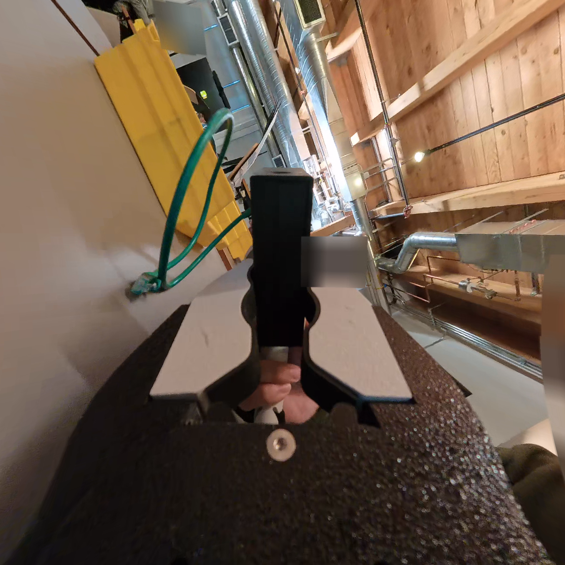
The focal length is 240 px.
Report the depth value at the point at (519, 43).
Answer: approx. 74.7 inches
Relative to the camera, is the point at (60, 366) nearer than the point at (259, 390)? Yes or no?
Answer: yes
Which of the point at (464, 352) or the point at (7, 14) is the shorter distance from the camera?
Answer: the point at (7, 14)
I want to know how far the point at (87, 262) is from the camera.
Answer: approx. 5.5 inches
